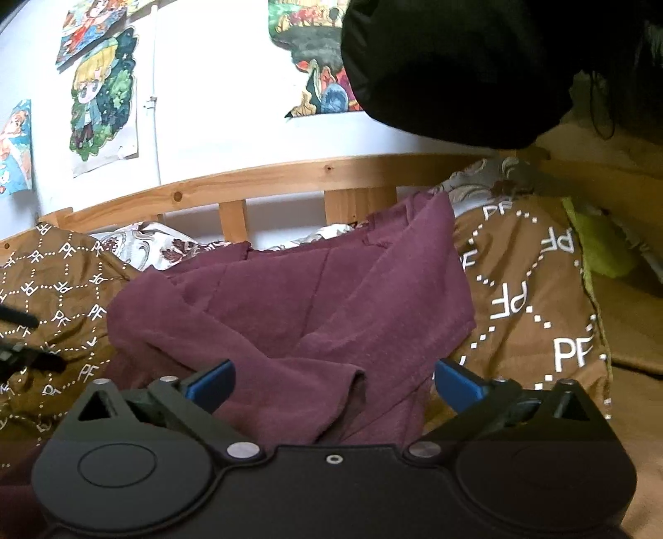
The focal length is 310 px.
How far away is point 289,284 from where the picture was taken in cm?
31.6

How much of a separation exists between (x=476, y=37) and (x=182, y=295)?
395 millimetres

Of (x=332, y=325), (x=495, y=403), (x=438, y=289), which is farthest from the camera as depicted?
(x=332, y=325)

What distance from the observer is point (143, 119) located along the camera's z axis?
507 mm

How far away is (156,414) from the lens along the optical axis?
74 millimetres

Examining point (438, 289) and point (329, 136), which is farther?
point (329, 136)

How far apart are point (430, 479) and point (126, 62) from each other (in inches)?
33.65

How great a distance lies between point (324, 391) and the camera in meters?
0.189

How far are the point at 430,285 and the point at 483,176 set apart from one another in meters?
0.214

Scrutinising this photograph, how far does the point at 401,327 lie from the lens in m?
0.222

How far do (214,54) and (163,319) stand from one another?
0.528 meters

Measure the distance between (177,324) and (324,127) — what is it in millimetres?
418

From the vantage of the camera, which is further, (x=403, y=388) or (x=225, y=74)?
(x=225, y=74)

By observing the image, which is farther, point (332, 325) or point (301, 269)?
point (301, 269)

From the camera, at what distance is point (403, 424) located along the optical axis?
0.164 meters

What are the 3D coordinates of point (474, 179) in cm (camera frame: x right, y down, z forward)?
(17.5, -13.3, 34.3)

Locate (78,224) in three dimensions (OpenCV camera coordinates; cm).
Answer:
(-60.7, -14.5, 53.2)

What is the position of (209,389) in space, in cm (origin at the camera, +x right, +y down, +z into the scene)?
(-4.6, 3.8, 10.3)

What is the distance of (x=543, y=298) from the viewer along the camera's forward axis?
183 mm

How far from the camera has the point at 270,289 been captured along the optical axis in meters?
0.317

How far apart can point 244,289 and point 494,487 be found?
312mm

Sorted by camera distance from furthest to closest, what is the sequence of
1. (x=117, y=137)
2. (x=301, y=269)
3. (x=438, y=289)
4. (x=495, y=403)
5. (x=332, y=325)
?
(x=117, y=137) → (x=301, y=269) → (x=332, y=325) → (x=438, y=289) → (x=495, y=403)

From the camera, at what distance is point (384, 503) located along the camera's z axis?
0.042m
